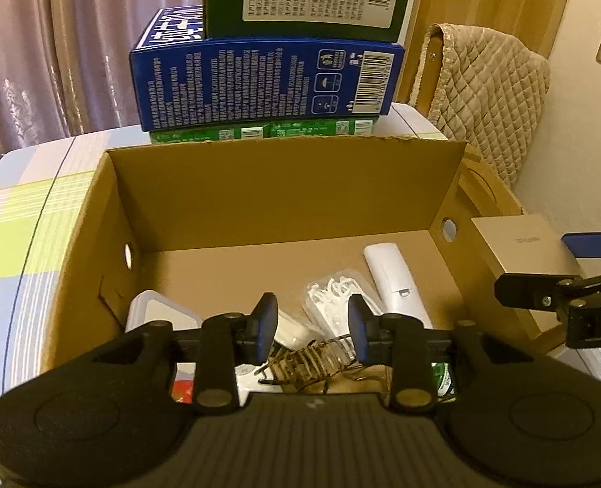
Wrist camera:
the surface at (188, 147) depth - 9.8 inches
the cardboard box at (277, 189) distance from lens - 11.8 inches
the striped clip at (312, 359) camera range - 9.4 inches
